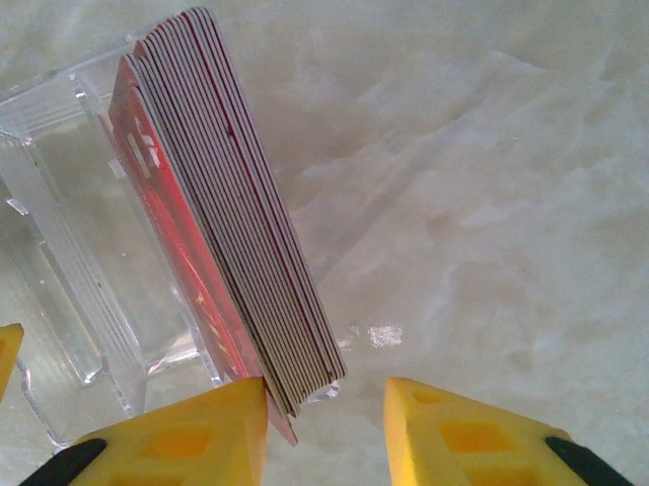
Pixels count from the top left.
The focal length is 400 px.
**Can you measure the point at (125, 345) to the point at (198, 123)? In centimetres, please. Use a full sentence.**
In the real scene, the point at (125, 345) and the point at (198, 123) are separated by 13.4 centimetres, point to point.

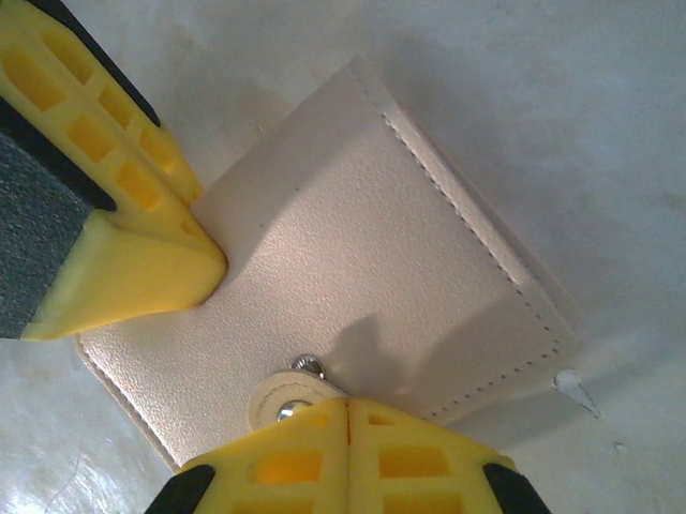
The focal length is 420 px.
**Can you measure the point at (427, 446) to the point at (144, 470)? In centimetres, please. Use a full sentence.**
In the real scene, the point at (427, 446) and the point at (144, 470) are separated by 11.8 centimetres, point to point.

